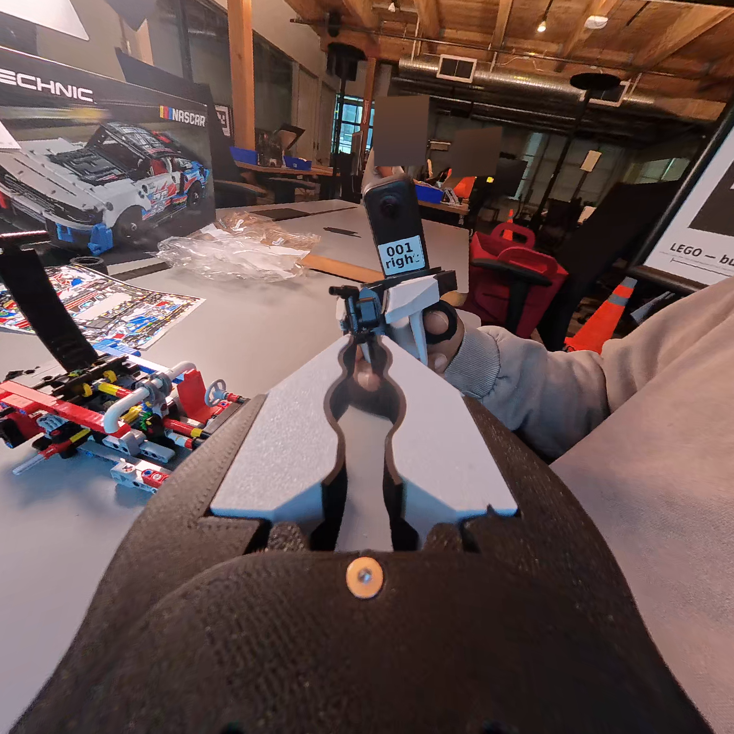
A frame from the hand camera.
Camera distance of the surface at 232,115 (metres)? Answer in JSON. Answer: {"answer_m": 3.553}
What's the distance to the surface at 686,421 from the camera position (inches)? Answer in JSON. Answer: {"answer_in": 7.3}
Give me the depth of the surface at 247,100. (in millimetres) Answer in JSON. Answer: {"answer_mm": 3429}
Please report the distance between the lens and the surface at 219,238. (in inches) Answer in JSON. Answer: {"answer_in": 24.0}
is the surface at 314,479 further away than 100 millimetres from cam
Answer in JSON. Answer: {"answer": false}
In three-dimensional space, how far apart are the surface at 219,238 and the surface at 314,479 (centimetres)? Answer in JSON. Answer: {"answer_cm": 66.9}
